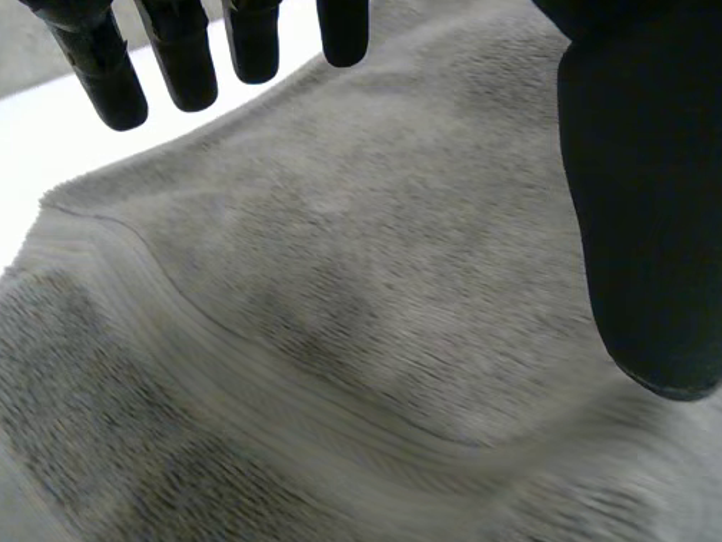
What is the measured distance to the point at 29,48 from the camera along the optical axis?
0.633 metres

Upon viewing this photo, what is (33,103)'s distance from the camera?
0.592 meters

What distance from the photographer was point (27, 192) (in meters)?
0.414

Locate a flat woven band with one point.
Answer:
(235,341)

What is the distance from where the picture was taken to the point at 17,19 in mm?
615

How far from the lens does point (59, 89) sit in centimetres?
61.8
